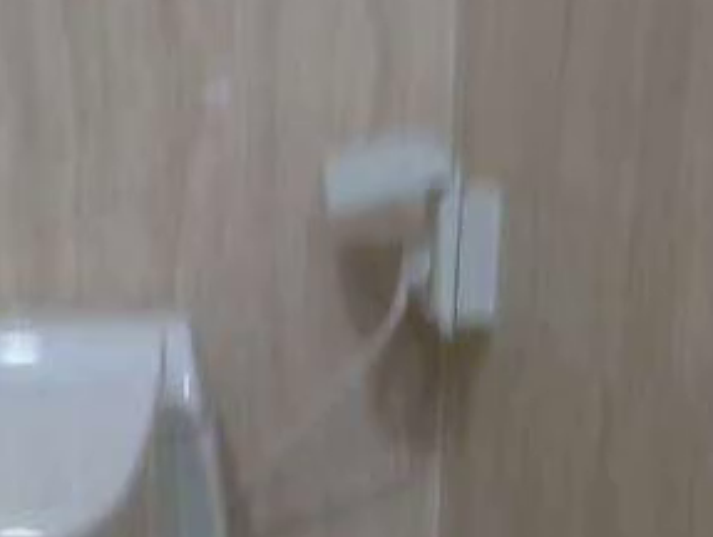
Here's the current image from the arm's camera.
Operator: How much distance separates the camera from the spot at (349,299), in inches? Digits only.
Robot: 31.5
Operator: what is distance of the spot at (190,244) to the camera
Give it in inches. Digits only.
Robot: 30.1
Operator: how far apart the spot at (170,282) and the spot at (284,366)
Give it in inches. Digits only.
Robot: 5.0
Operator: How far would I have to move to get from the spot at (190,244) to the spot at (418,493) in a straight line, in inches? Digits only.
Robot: 11.6
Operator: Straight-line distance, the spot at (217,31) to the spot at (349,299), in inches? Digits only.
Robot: 9.0
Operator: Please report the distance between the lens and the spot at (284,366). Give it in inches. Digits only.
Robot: 31.0
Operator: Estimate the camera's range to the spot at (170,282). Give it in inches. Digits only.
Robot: 30.1
